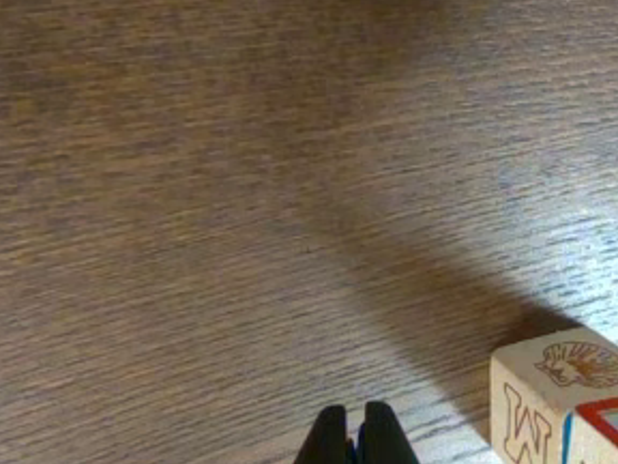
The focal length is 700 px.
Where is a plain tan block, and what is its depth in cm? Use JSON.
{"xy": [563, 368], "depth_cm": 16.0}
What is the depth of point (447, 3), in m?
0.15
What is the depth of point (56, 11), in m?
0.12
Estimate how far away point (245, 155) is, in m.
0.14
